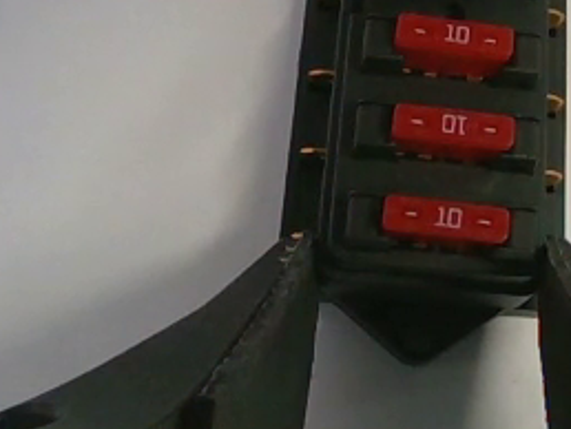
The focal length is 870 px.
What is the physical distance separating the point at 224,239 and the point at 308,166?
2.3 cm

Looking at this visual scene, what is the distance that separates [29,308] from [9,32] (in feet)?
0.178

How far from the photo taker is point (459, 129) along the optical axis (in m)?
0.136

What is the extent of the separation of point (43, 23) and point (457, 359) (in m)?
0.104

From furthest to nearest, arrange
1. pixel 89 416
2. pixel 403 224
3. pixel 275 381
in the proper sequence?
pixel 403 224 → pixel 275 381 → pixel 89 416

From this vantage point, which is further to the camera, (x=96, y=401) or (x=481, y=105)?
(x=481, y=105)

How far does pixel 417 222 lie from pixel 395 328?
29mm

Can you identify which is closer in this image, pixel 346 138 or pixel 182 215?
pixel 346 138

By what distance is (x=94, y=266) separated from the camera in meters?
0.167

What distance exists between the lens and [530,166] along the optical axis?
139 millimetres

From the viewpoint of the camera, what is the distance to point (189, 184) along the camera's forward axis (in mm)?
170

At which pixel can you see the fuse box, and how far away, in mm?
[439,122], 136 mm

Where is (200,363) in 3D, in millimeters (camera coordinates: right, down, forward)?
(-8, 15, 93)

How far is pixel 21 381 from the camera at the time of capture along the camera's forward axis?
0.163 metres

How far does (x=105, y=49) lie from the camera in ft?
0.579

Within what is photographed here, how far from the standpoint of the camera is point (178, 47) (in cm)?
17.6

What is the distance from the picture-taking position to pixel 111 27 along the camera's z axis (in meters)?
0.177

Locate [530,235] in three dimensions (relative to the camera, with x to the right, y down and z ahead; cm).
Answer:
(3.9, 0.3, 13.6)
